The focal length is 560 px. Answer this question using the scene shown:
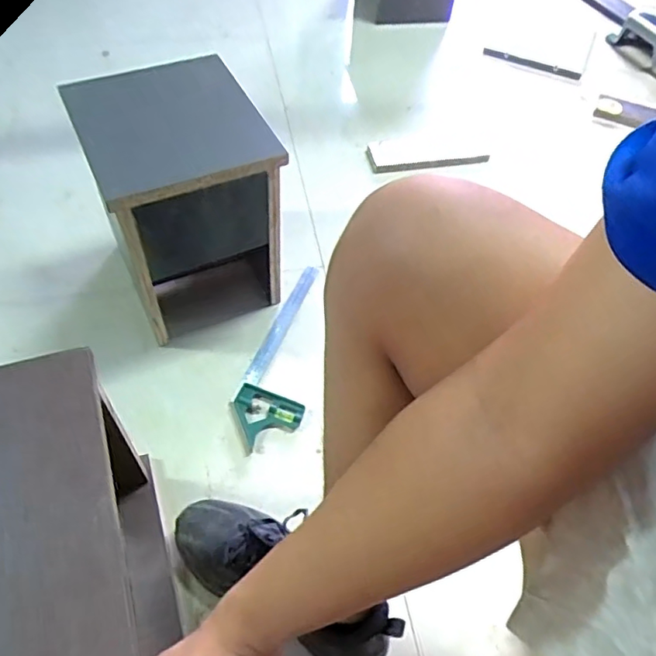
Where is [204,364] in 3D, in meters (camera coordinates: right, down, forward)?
(-0.195, 0.057, 0.891)

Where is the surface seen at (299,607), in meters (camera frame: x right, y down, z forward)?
(-0.019, 0.186, 0.376)

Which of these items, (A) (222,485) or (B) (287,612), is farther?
(A) (222,485)

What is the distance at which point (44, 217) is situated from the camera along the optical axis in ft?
3.778

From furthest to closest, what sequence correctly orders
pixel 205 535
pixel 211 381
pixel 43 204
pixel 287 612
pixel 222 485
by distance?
pixel 43 204 → pixel 211 381 → pixel 222 485 → pixel 205 535 → pixel 287 612

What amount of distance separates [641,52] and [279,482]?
61.80 inches

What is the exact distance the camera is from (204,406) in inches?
33.48

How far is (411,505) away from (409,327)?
0.117 meters

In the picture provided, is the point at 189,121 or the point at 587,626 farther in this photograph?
the point at 189,121

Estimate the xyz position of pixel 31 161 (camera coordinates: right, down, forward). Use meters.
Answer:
(-0.602, -0.338, 1.146)

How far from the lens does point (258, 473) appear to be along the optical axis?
0.803 m

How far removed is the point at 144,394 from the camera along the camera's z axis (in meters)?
0.838

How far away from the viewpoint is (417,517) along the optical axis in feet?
1.038

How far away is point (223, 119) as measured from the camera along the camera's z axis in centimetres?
87.1

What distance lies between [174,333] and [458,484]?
71.0cm

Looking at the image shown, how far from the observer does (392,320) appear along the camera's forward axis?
15.06 inches

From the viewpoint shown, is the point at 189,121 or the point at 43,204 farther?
the point at 43,204

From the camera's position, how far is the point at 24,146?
1154 millimetres

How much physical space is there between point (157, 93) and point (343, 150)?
1.898 feet

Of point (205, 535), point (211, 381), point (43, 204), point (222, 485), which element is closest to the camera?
point (205, 535)

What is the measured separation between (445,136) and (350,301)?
4.386ft

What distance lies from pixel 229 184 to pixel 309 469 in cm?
40.5

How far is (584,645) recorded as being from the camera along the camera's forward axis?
0.390m
